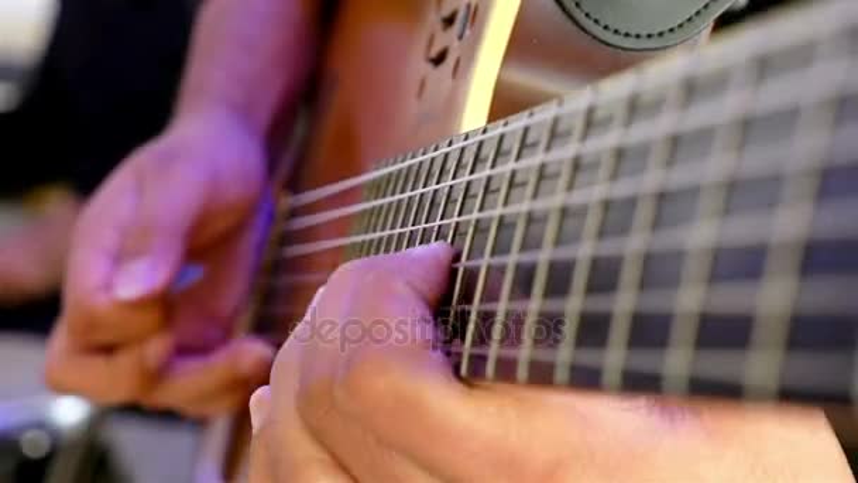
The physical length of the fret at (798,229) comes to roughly 50 mm.
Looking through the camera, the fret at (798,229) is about 211 mm away.
